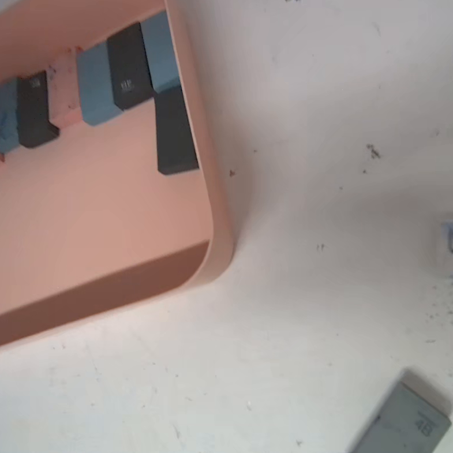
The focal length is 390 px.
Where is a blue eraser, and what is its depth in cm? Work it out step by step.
Pixel: (156, 27)
Endpoints: (153, 16), (167, 89)
Apparent size = √((167 - 153)² + (89 - 16)²) = 74 px
True size ≈ 4.6 cm
Distance = focal length × true size / apparent size = 390 × 4.6 / 74 = 24.2 cm
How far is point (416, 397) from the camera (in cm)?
16.9
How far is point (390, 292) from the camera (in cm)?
18.7
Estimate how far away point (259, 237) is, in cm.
21.0
